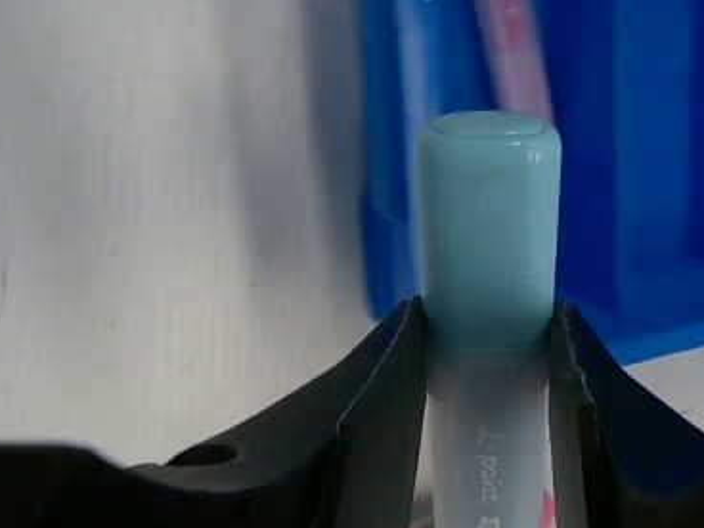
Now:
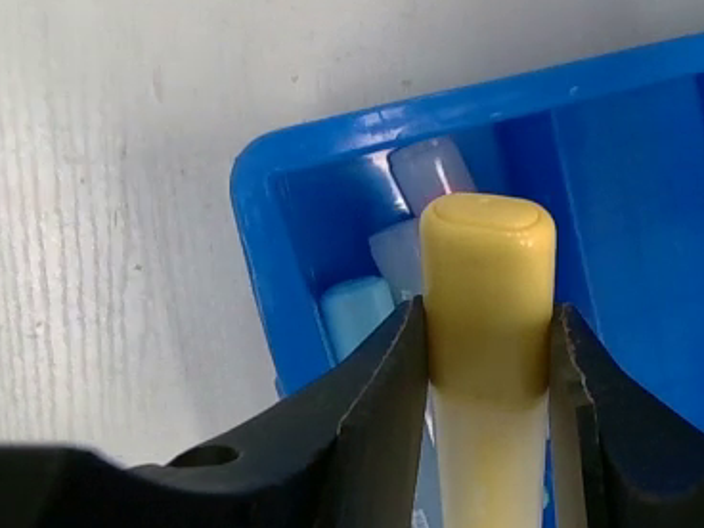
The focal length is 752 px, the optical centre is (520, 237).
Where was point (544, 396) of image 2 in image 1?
moved
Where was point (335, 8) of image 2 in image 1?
out of view
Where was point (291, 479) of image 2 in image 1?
on the gripper
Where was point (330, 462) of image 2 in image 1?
on the gripper
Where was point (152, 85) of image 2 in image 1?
out of view
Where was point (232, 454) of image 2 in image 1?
on the gripper
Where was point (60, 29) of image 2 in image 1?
out of view
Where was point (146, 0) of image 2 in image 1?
out of view
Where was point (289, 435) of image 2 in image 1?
on the gripper
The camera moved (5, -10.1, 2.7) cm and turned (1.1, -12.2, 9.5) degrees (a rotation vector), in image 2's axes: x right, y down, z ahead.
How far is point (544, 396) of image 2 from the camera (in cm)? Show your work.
In image 1: it moved, so can't triangulate
Depth by eye ~ 14.6 cm
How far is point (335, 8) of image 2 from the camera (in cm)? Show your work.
In image 1: out of view, so can't triangulate
Depth by eye ~ 25.9 cm
